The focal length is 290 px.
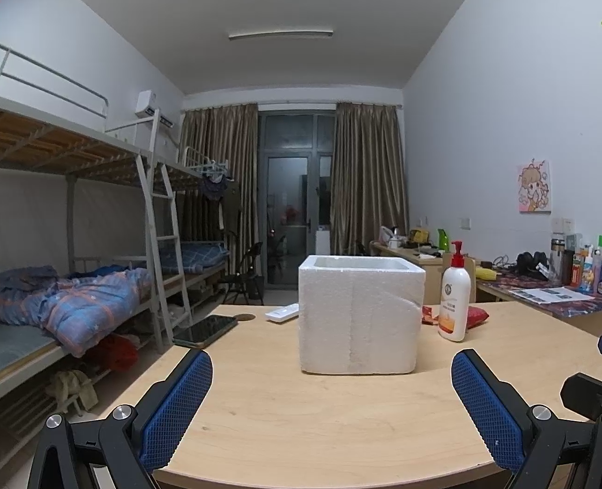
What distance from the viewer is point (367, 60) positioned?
118.31 inches

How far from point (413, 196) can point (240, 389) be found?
3533 millimetres

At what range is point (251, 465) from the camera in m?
0.203

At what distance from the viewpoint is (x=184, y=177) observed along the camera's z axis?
106.34 inches

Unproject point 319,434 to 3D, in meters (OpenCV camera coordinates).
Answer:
(0.015, 0.197, 0.250)

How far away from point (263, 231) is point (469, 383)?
154.19 inches

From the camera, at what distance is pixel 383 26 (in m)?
2.258

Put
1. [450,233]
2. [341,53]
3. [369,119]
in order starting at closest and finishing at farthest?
1. [450,233]
2. [341,53]
3. [369,119]

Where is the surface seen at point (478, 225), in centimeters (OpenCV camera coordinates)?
(134.8, -16.8, 188.8)

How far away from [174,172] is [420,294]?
2584mm

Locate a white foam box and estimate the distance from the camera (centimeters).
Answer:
(358,315), 36.9 centimeters

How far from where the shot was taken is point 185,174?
2.534 m

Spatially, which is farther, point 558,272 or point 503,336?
point 558,272

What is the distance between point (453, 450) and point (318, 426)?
147 millimetres

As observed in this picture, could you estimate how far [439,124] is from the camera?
8.221 feet

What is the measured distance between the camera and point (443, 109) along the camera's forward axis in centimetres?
239.4

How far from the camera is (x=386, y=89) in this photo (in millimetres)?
3668

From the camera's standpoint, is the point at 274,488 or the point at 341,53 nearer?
the point at 274,488
